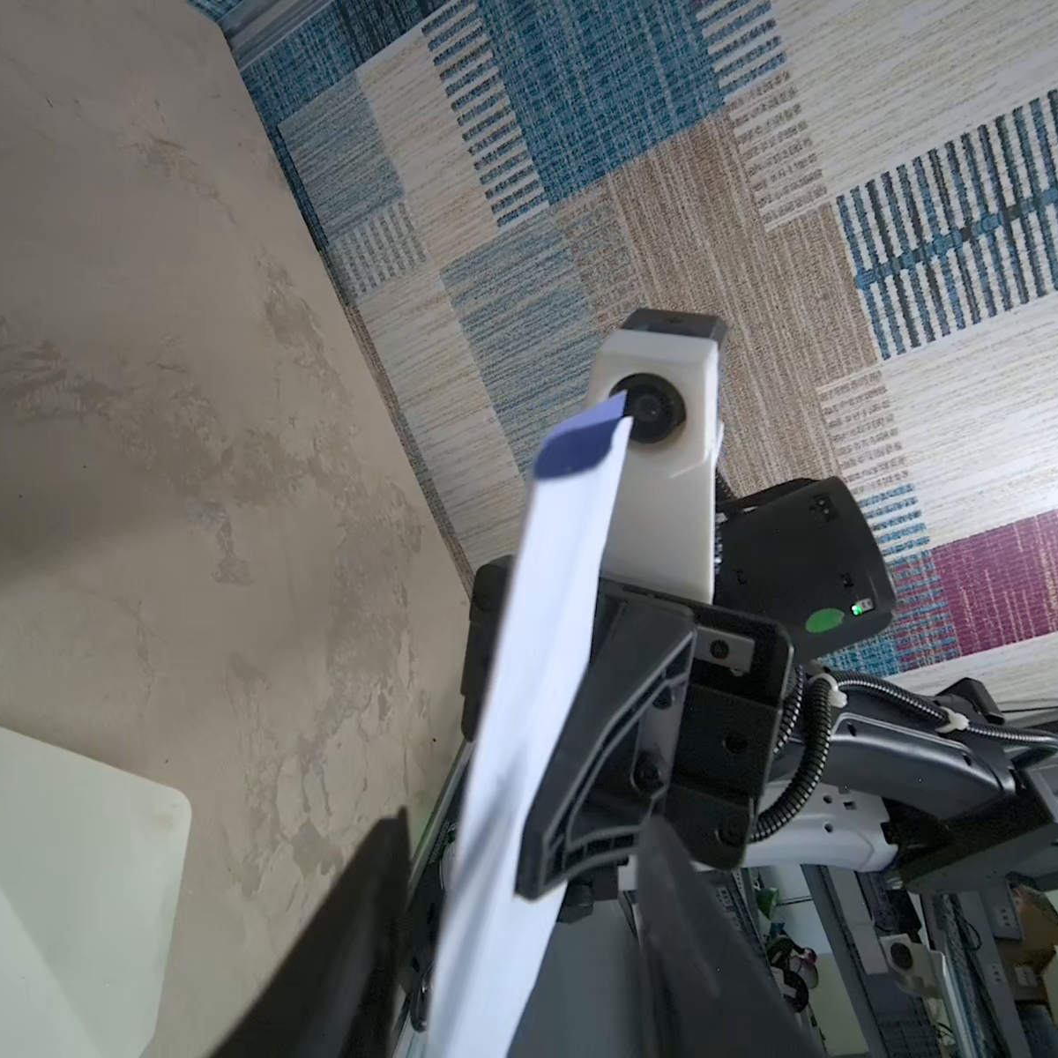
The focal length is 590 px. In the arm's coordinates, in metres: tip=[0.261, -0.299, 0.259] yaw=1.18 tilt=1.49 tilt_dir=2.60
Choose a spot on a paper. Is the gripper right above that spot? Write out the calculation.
Paper: pixel (497, 927)
Where the gripper would land: (506, 856)
Offset right in the image ≈ 0.015 m
Offset up in the image ≈ -0.002 m
Image right, in the arm's axes = (cos(yaw), sin(yaw)) = (cos(1.18), sin(1.18)) = (0.381, 0.925)
Image up, in the arm's axes = (-sin(yaw), cos(yaw)) = (-0.925, 0.381)
Move = offset right × image right + offset up × image up = 0.015 × (0.381, 0.925) + (-0.002) × (-0.925, 0.381) = (0.008, 0.013) m
New position = tip + move = (0.261, -0.299) + (0.008, 0.013) = (0.269, -0.286) m
Distance to move = √(0.008² + 0.013²) = 0.015 m
Lined up (within 0.02 m)? 0.015 < 0.02, so yes
